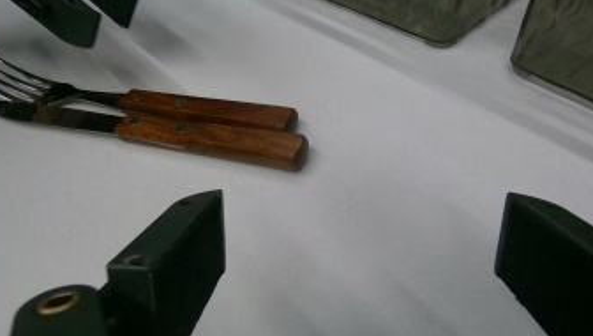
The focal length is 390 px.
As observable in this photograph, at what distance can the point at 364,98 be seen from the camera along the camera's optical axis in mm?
193

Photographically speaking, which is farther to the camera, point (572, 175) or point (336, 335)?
point (572, 175)

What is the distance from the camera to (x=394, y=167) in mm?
161

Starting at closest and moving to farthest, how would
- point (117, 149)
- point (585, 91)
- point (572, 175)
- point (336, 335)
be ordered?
point (336, 335) → point (572, 175) → point (585, 91) → point (117, 149)

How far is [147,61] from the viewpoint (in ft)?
0.821

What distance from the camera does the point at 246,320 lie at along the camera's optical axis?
127mm

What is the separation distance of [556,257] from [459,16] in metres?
0.167

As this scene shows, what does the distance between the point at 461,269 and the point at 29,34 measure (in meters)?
0.336

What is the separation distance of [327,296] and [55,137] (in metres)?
0.172

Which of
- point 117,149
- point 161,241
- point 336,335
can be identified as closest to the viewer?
point 161,241

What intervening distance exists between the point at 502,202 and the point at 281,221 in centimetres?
8.5

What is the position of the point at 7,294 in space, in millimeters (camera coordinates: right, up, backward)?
(-109, -48, -150)

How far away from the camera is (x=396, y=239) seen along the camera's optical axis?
0.452ft

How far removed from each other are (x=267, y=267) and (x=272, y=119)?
7.0 cm

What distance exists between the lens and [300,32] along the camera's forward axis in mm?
245

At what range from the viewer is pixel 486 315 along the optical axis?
0.376 feet

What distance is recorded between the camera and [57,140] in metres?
0.210

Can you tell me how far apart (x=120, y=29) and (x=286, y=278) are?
0.238 metres

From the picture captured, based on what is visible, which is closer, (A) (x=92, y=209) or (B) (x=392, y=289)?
(B) (x=392, y=289)

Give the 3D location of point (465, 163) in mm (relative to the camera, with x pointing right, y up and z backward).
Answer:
(71, 2, -156)

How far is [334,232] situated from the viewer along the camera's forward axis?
14.4 centimetres

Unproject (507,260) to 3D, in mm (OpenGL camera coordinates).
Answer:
(52, -23, -90)

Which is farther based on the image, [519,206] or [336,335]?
[336,335]
